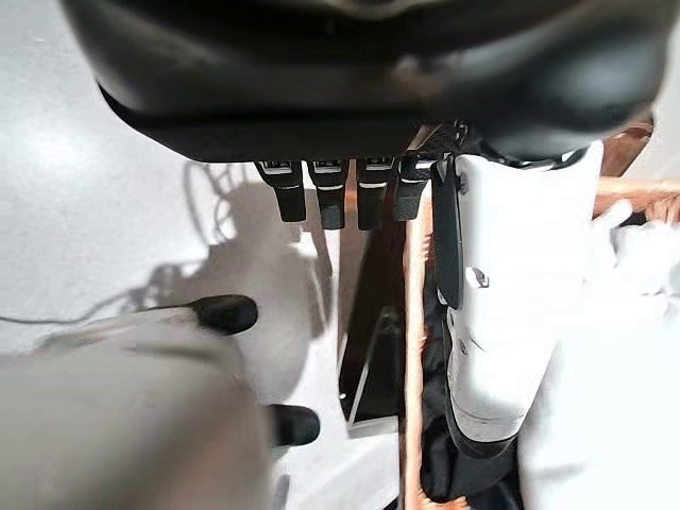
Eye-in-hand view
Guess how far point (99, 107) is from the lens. ~20.2 inches.
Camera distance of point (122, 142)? ~20.5 inches.
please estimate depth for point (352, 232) ~23.9 inches.
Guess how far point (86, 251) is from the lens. ~20.0 inches.
